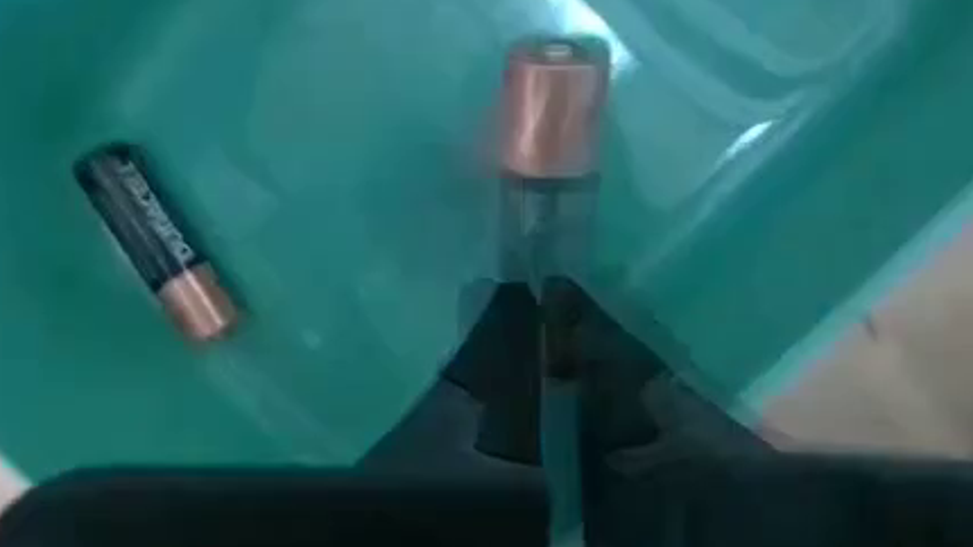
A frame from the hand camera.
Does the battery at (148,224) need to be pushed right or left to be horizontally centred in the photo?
Right.

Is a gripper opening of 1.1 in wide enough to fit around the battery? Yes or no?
Yes.

